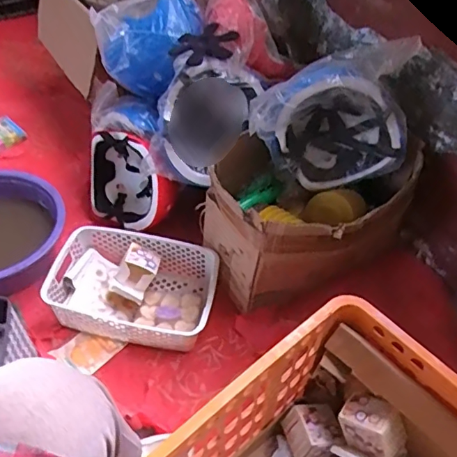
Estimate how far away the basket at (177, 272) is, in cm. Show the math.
Edges: (49, 269), (212, 304)
Physical size ≈ 31.6 cm
Apparent size = √((212 − 49)² + (304 − 269)²) = 167 px
Focal length ≈ 480 px
Depth = focal length × physical size / apparent size = 480 × 31.6 / 167 = 90.8 cm
